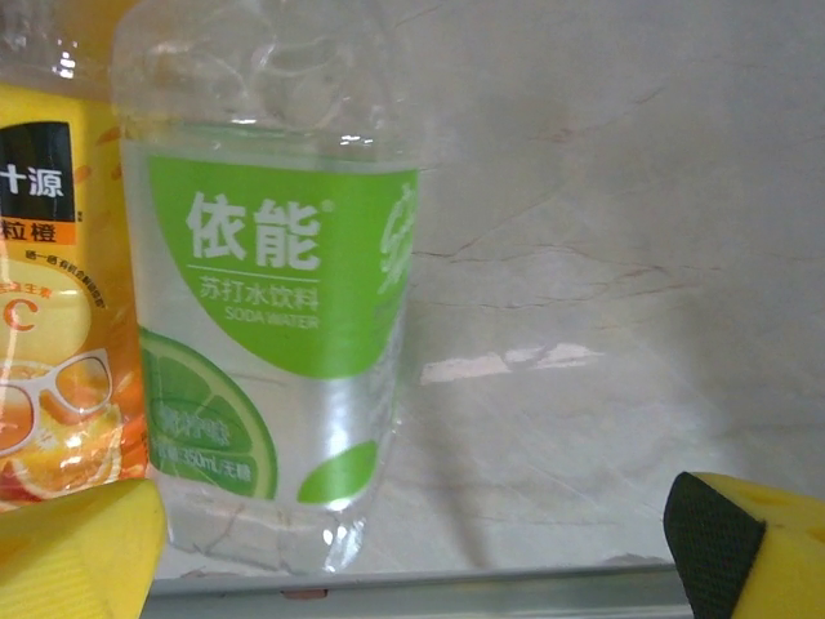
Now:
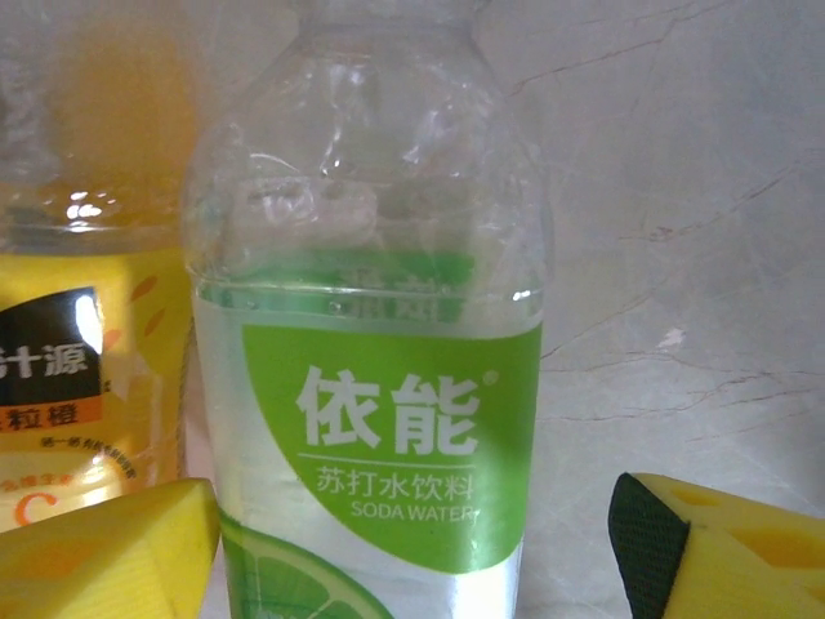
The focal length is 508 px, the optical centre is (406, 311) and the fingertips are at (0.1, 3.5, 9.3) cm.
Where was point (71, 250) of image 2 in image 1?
[50, 88]
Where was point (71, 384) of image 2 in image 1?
[50, 207]
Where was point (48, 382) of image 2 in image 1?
[31, 200]
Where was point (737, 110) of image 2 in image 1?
[628, 23]
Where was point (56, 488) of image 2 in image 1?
[37, 297]
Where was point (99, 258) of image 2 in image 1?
[71, 99]
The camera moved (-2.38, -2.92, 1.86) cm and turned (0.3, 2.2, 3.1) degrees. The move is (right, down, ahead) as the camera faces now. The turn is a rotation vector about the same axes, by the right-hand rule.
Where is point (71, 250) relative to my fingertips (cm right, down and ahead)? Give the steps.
Same point in image 1: (50, 88)
Lens distortion: small
With the camera's turn undone = (50, 88) rotated by (-0.3, -2.2, -3.1) degrees = (9, 105)
Parallax in y = 105 - 250 = -145 px
Pixels from centre = 105 - 311 = -206 px
Depth = (focal length * move down - pixels from centre * move ahead) / parallax = (508 * (-2.92) - (-206) * 1.86) / (-145) = (-1483.36 - (-383.16)) / (-145) = -1100.2 / (-145) = 7.6 cm
Right of the camera = (x - centre x) * depth / focal length = (71 - 406) * 7.6 / 508 = -5.0 cm
Down from the camera = (y - centre y) * depth / focal length = (250 - 311) * 7.6 / 508 = -0.9 cm
From the fingertips = (right, down, depth) - fingertips = (-5.0, -0.9, 7.6) - (0.1, 3.5, 9.3) = (-5.1, -4.4, -1.7) cm
Would closing now pinch that exact spot? no
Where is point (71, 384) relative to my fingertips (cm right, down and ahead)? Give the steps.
Same point in image 1: (50, 207)
Lens distortion: small
With the camera's turn undone = (50, 207) rotated by (-0.3, -2.2, -3.1) degrees = (15, 227)
Parallax in y = 227 - 384 = -157 px
Pixels from centre = 227 - 311 = -84 px
Depth = (focal length * move down - pixels from centre * move ahead) / parallax = (508 * (-2.92) - (-84) * 1.86) / (-157) = (-1483.36 - (-156.24)) / (-157) = -1327.12 / (-157) = 8.5 cm
Right of the camera = (x - centre x) * depth / focal length = (71 - 406) * 8.5 / 508 = -5.6 cm
Down from the camera = (y - centre y) * depth / focal length = (384 - 311) * 8.5 / 508 = 1.2 cm
From the fingertips = (right, down, depth) - fingertips = (-5.6, 1.2, 8.5) - (0.1, 3.5, 9.3) = (-5.7, -2.3, -0.8) cm
Would closing now pinch that exact spot? no
